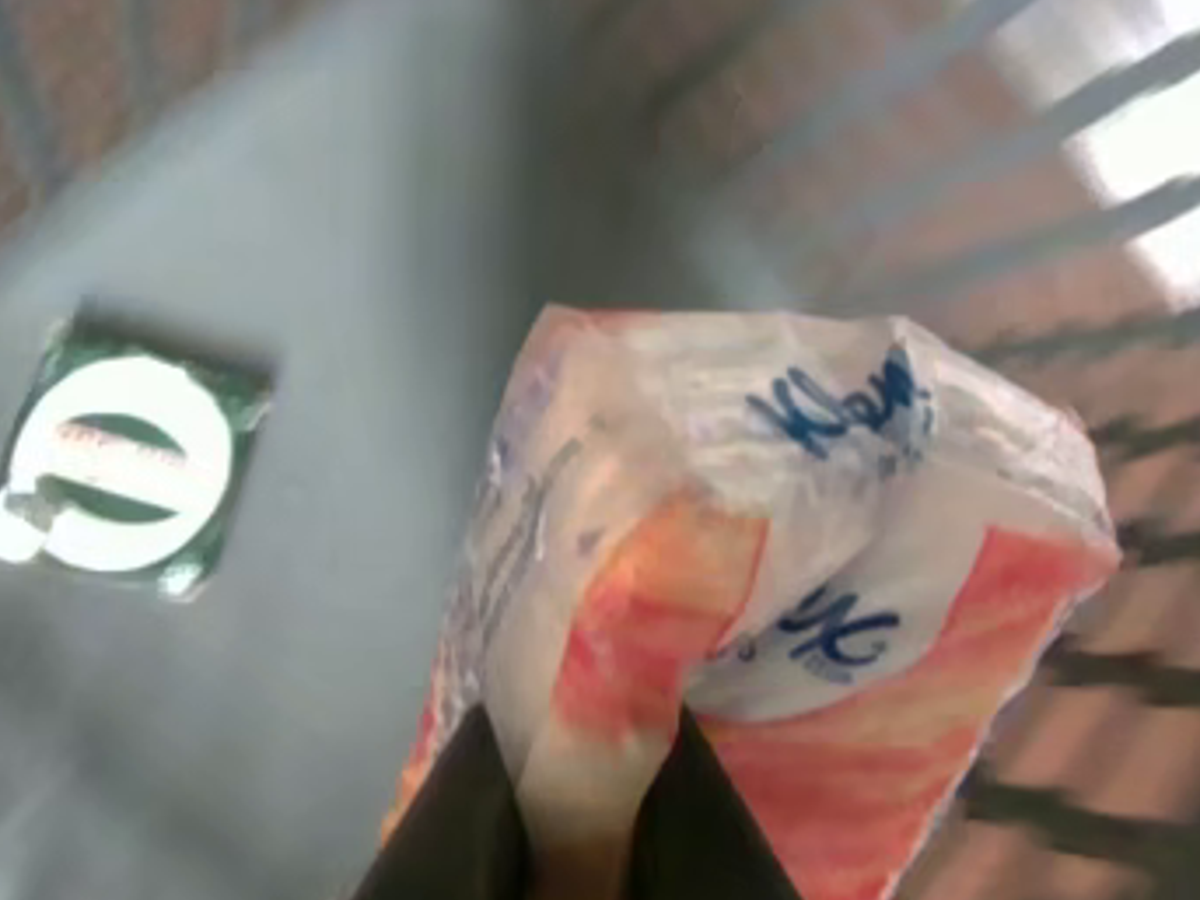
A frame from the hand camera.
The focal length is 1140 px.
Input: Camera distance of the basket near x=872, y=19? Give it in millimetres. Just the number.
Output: 324
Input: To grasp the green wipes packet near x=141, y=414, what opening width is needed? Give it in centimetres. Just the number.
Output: 6.2
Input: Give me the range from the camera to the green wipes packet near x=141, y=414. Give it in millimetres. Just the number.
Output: 324
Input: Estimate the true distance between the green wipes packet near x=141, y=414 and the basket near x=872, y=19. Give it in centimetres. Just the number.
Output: 23.8
